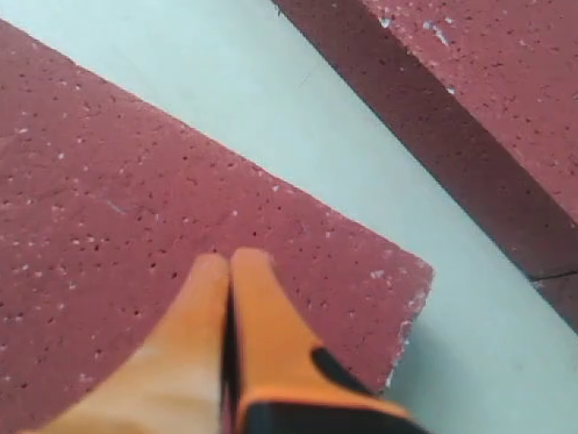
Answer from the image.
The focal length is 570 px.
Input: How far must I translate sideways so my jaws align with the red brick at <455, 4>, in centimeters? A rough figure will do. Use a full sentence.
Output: The sideways correction needed to align the end effector with the red brick at <455, 4> is 9cm to the right.
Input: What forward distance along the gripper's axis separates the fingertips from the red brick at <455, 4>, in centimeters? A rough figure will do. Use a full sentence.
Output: Depth-wise, along the approach, the red brick at <455, 4> lies in front of the fingers by 13cm.
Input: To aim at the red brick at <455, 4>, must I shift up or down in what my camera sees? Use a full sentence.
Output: In this camera frame, the fingers aim at the red brick at <455, 4> once they move up.
